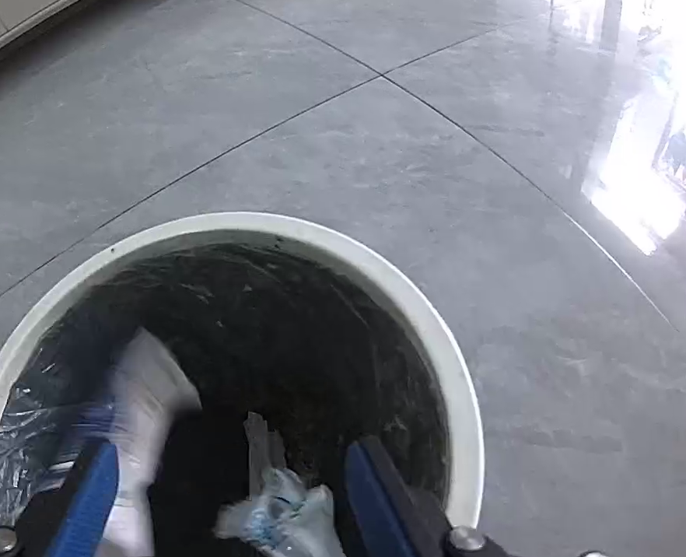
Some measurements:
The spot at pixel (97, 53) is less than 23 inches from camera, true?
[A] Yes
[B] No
[B] No
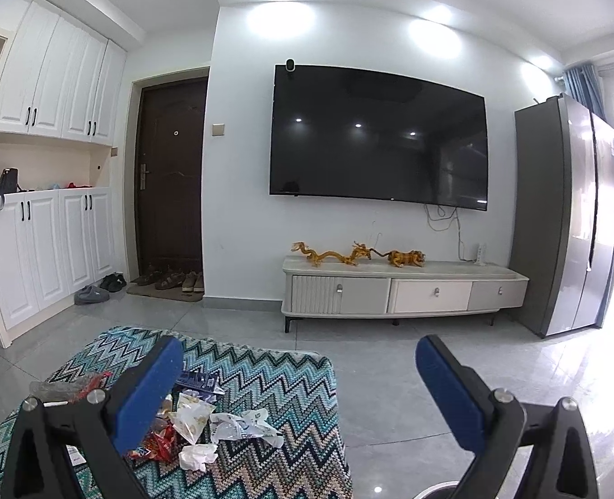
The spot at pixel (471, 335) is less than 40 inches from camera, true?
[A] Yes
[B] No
[B] No
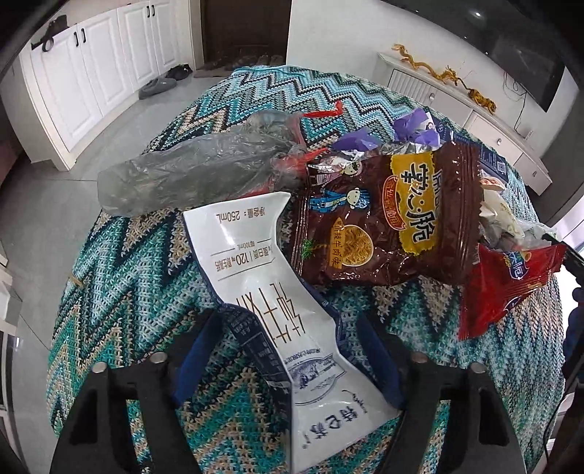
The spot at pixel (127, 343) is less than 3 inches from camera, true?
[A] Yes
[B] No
[B] No
